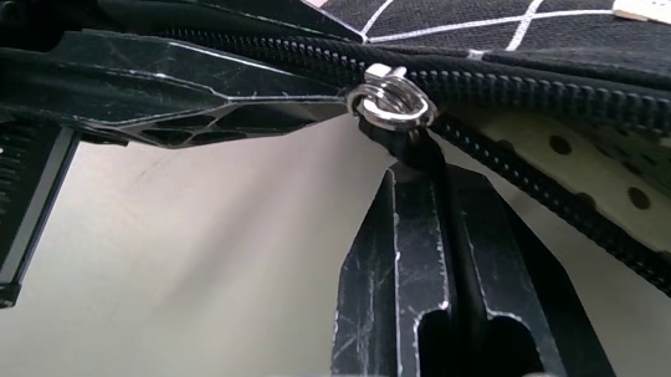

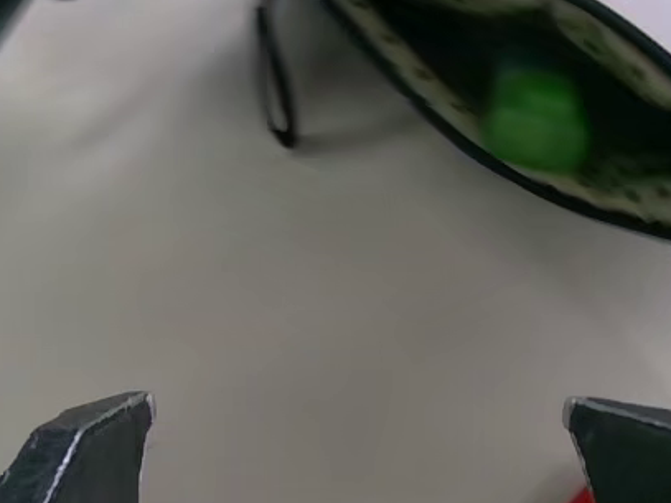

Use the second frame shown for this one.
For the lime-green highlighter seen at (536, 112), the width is 0.03 m.
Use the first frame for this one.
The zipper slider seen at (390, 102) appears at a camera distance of 0.07 m.
